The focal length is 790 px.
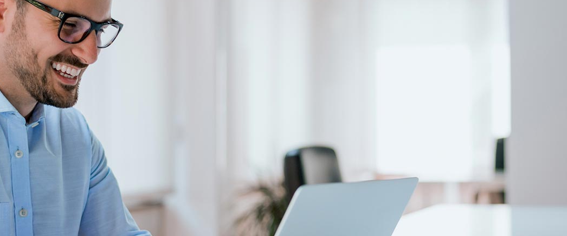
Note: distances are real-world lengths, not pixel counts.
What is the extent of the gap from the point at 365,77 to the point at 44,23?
522 cm

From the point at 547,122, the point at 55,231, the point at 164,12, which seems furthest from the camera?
the point at 164,12

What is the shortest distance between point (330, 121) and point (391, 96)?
558mm

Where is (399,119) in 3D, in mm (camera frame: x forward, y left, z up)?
(6401, -942, -14)

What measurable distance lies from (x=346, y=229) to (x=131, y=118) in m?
3.61

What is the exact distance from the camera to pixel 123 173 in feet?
14.2

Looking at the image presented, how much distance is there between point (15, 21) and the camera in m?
1.38

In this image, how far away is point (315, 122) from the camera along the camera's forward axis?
6.66m

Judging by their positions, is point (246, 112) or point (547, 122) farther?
point (246, 112)

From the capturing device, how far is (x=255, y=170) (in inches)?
214

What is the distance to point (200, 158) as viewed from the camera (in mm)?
4716

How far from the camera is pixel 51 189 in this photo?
145 centimetres

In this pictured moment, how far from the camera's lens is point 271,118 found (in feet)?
18.8

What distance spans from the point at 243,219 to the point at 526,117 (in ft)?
5.97

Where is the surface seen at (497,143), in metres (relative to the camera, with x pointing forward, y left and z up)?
(6.09, -1.64, -0.20)

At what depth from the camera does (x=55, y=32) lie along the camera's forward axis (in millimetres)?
1363

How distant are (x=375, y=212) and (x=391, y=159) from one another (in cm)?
548

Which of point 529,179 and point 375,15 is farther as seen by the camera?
point 375,15

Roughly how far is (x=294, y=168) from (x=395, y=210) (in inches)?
77.5

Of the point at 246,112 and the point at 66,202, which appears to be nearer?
the point at 66,202

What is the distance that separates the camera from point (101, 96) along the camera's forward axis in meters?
4.13

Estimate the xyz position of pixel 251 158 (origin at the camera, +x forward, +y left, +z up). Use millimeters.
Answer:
(5426, 223, -281)

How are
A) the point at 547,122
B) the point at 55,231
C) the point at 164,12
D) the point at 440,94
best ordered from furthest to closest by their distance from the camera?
the point at 440,94 → the point at 164,12 → the point at 547,122 → the point at 55,231
